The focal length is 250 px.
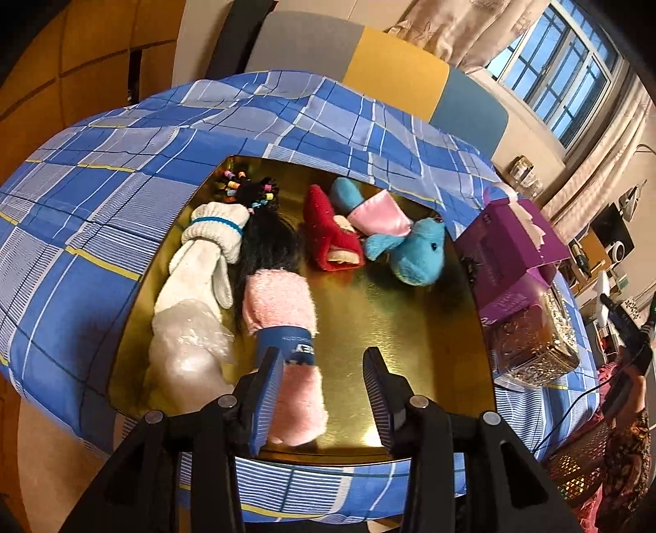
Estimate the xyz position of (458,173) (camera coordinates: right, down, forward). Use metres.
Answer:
(0.409, -0.337, 0.619)

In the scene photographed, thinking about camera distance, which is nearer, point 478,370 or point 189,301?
point 189,301

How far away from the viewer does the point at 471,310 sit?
0.708ft

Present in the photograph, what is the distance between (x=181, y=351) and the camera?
12.3 centimetres

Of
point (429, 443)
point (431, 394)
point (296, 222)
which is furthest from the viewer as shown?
point (296, 222)

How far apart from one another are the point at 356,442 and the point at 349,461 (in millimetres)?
52

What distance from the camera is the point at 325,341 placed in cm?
20.8

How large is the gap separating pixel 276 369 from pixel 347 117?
0.635 meters

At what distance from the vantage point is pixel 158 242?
21.6 centimetres

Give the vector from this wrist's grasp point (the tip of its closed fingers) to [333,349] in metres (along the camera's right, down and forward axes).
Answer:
(0.010, 0.018, 0.076)

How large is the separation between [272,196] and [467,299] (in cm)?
22.1

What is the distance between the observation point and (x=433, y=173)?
61.6 centimetres

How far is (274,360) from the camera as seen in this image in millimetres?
107

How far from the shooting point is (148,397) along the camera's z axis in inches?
5.31

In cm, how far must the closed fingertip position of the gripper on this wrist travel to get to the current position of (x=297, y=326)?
4.2

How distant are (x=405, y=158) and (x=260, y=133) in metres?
0.378

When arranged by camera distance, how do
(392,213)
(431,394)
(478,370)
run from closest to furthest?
(478,370)
(431,394)
(392,213)

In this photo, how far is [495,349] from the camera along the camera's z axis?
0.753 feet

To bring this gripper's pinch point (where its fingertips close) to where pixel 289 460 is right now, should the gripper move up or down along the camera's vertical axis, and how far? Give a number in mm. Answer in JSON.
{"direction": "down", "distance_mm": 53}

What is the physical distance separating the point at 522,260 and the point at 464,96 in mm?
1020

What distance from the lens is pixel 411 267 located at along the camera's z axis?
0.225 metres

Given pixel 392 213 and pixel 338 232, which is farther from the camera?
pixel 392 213

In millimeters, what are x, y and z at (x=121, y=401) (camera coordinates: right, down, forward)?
(-120, 69, 103)

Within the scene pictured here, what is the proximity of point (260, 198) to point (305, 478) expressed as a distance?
248mm

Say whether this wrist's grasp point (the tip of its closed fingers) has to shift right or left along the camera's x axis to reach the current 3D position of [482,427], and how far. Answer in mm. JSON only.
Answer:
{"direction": "right", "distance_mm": 52}

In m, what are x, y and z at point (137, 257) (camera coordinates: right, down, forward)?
(-0.182, -0.029, 0.199)

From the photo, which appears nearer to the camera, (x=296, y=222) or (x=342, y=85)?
(x=296, y=222)
